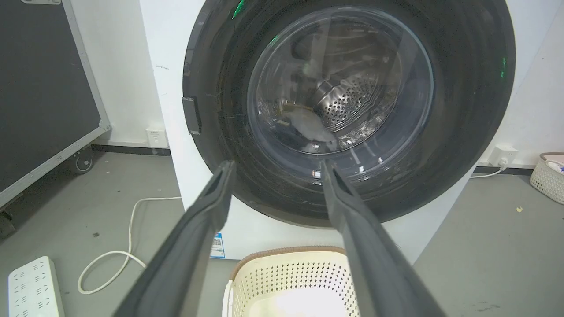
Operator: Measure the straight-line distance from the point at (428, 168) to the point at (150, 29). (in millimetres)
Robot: Roughly 503 mm in a straight line.
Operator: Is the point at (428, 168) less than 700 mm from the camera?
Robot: yes
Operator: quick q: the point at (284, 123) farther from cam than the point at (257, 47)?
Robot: yes
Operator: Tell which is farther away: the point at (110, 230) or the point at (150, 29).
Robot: The point at (110, 230) is deeper.
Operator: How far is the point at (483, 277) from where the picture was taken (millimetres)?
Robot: Somewhere near 612 mm.
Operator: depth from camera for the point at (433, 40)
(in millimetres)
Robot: It's roughly 295 mm from the lens.
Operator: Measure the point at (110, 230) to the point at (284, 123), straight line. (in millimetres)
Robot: ~730 mm
